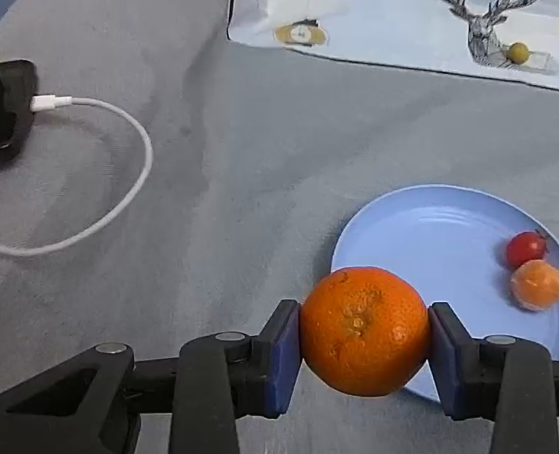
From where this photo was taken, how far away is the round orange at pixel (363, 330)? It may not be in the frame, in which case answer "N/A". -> about 128 mm
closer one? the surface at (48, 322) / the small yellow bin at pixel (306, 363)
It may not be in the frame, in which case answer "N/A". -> N/A
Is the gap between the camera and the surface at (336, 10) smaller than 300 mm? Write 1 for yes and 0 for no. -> 0
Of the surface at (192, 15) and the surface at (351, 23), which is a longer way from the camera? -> the surface at (351, 23)
